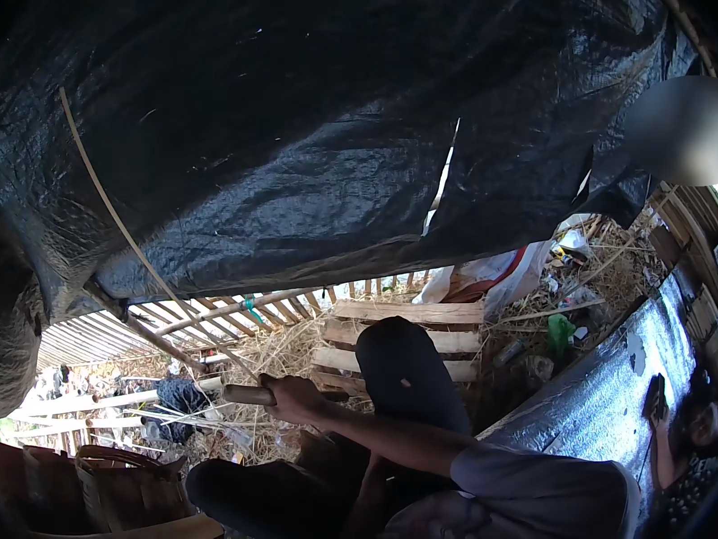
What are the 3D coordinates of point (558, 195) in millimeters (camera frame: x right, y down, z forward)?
(522, -188, 559)

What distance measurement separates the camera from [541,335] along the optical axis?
1.15 meters

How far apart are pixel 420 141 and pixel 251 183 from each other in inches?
12.62

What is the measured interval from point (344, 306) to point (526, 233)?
2.412 feet

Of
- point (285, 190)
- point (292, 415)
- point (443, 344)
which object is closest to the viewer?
point (292, 415)

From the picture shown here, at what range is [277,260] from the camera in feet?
1.81

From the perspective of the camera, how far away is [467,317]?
0.97 m

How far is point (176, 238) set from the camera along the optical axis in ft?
1.84

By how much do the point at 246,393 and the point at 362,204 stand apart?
375 millimetres

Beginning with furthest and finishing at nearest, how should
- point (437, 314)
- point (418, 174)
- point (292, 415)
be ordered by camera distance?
point (437, 314), point (418, 174), point (292, 415)

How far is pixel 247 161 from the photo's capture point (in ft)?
1.45

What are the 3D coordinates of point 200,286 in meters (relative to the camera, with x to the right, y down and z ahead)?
(-0.408, 0.046, 0.626)

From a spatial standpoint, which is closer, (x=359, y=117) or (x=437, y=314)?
(x=359, y=117)

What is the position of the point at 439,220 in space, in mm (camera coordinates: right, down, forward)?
(152, -91, 500)

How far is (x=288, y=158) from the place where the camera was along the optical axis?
453mm

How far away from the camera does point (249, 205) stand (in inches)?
19.81

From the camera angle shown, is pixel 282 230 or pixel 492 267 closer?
pixel 282 230

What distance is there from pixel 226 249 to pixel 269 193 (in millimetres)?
160

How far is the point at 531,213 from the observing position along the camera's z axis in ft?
1.97

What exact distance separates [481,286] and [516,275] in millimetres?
161

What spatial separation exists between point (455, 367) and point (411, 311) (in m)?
0.30

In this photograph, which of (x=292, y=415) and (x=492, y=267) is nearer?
(x=292, y=415)

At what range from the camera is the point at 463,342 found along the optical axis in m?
0.90
